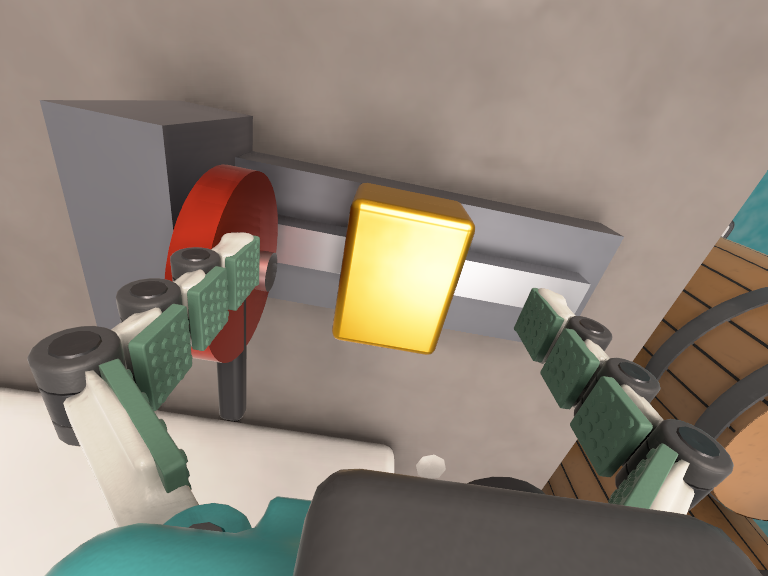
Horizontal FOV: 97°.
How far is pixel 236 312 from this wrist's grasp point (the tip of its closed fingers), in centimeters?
9.0

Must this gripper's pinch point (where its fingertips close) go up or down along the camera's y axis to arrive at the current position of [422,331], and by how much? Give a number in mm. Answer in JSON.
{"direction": "down", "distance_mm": 29}

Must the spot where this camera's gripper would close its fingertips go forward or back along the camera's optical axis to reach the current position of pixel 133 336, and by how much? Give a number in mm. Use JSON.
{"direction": "back", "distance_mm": 66}

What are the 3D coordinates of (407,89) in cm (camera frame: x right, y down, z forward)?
(1.7, -14.3, 24.6)

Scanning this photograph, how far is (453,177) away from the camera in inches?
10.82

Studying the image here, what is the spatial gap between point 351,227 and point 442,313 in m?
0.076

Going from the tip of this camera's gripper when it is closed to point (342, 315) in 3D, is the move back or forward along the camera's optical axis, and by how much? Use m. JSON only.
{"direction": "forward", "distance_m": 0.062}

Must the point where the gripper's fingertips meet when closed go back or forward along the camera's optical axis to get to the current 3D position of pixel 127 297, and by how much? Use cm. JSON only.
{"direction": "back", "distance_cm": 6.1}

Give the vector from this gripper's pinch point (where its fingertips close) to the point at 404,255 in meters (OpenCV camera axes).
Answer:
(0.007, -0.017, 0.042)

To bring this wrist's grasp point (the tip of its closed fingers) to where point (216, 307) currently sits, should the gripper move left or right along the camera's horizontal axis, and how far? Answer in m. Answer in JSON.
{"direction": "left", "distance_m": 0.059}

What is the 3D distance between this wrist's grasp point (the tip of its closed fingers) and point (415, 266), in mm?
48

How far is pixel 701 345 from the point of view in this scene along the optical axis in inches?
21.57

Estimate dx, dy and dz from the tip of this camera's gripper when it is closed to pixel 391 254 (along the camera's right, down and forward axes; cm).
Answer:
(0.0, -1.7, 4.2)

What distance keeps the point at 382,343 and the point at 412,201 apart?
0.091m

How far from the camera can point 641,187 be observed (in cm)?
27.5

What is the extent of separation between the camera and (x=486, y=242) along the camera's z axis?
265 millimetres

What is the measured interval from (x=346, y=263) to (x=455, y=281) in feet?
0.210

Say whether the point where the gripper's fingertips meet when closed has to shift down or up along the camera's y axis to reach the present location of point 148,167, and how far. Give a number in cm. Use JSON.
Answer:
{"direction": "up", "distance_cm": 5.7}

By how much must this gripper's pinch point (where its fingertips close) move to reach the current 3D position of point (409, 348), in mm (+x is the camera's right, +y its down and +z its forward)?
(12, 41, 73)

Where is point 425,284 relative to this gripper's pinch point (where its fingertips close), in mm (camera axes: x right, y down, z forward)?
(20, -1, 50)
